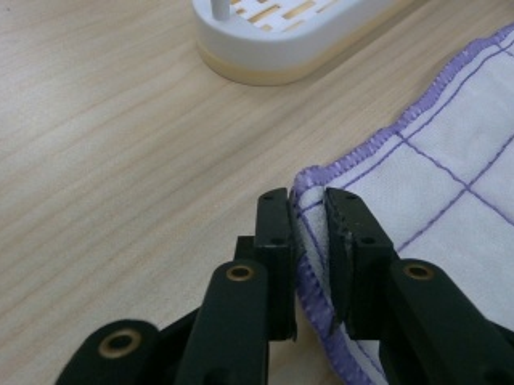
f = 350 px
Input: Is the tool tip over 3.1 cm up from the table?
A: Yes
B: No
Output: B
